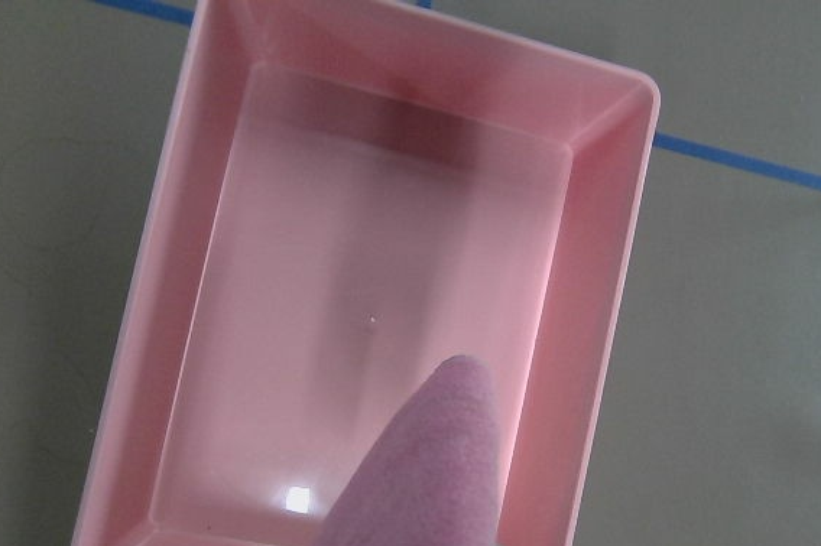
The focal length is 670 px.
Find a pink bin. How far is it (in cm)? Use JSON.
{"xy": [399, 188], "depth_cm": 44.3}
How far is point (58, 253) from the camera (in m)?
0.410
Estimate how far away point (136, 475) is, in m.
0.375
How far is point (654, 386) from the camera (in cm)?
47.3
